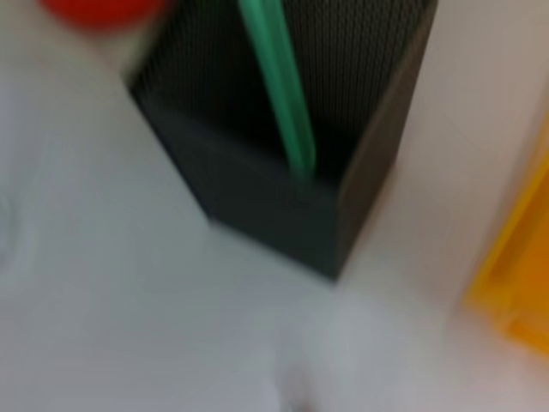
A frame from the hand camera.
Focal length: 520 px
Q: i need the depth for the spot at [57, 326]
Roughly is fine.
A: ~256 mm.
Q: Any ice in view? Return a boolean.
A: False
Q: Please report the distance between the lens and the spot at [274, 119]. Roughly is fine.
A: ~273 mm.
